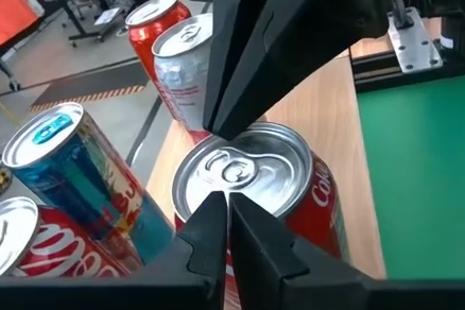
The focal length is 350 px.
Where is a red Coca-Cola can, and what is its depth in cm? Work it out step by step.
Pixel: (264, 165)
Opposite edges: (180, 167), (336, 196)
Span in pixels = √((336 − 180)² + (196 − 167)²) = 159 px
Physical span ≈ 6.3 cm
Distance = focal length × physical span ÷ span in pixels = 350 × 6.3 ÷ 159 = 13.9 cm
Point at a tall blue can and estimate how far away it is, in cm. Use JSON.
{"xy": [62, 158], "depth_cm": 17.6}
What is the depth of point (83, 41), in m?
4.078
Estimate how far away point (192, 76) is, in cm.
22.9
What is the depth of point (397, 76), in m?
0.496
